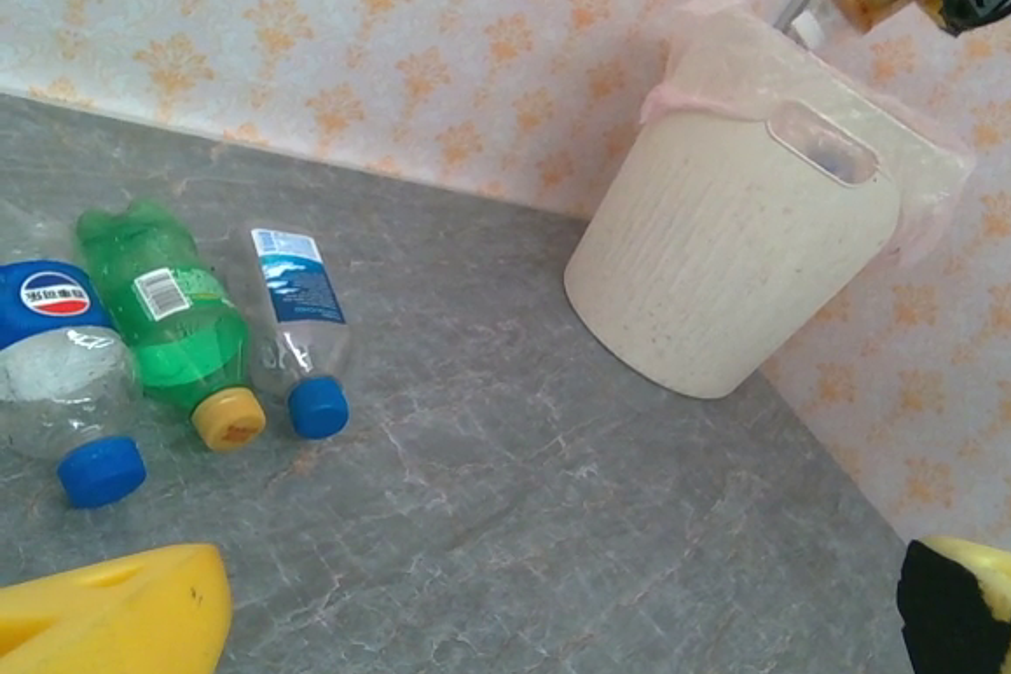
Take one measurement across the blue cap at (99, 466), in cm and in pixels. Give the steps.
Actual size: about 2.8 cm
Opposite edges: (89, 444), (117, 501)
Size in the image = sqrt((117 - 89)^2 + (501 - 444)^2) = 64 px
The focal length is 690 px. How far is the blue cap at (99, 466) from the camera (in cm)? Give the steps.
Distance from the camera = focal length * actual size / size in the image = 690 * 2.8 / 64 = 30.2 cm
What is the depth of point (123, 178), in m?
0.49
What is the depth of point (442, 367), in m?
0.51
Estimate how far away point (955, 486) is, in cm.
69.5
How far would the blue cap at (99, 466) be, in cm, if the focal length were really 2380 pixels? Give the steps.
Distance from the camera = focal length * actual size / size in the image = 2380 * 2.8 / 64 = 104.1 cm
